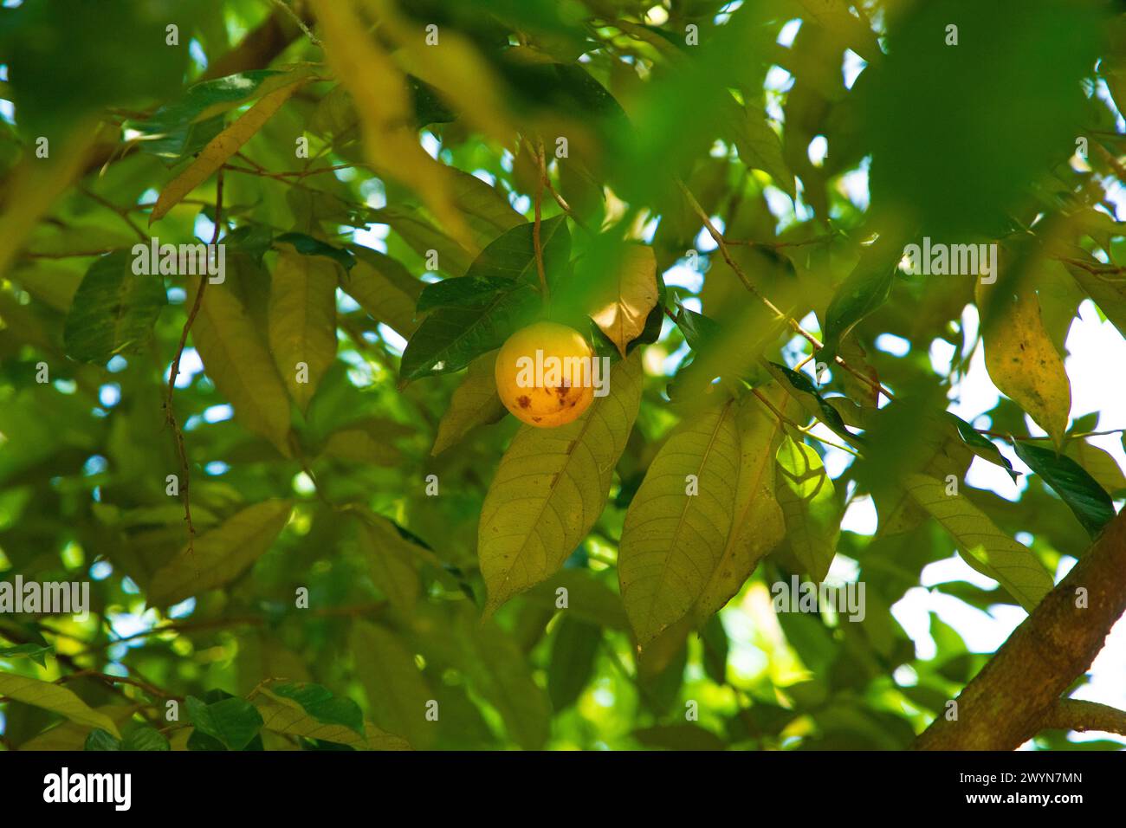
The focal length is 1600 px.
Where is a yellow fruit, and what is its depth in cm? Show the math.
Pixel: (545, 374)
Endpoints: (543, 322), (547, 427)
Apparent size = √((547 − 543)² + (427 − 322)²) = 105 px
Actual size ≈ 5.3 cm
Distance from the camera = focal length × actual size / apparent size = 1600 × 5.3 / 105 = 80.8 cm
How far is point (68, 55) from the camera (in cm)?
47.0
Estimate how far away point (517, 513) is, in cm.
90.6
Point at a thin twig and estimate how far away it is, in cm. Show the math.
Pixel: (178, 357)
Endpoints: (188, 553), (218, 171)
Apparent size = √((218 − 188)² + (553 − 171)²) = 383 px
Actual size ≈ 22.9 cm
Distance from the camera = focal length × actual size / apparent size = 1600 × 22.9 / 383 = 95.7 cm
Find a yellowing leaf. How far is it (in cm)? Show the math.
Pixel: (554, 489)
Endpoints: (487, 613), (637, 356)
Apparent size = √((637 − 487)² + (613 − 356)²) = 298 px
Actual size ≈ 16.9 cm
Distance from the camera = focal length × actual size / apparent size = 1600 × 16.9 / 298 = 90.7 cm
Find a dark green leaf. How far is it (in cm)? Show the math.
Pixel: (113, 310)
Endpoints: (79, 360), (136, 275)
Apparent size = √((136 − 79)² + (360 − 275)²) = 102 px
Actual size ≈ 6.9 cm
Distance from the camera = focal length × actual size / apparent size = 1600 × 6.9 / 102 = 108.2 cm
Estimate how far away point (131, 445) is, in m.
1.43
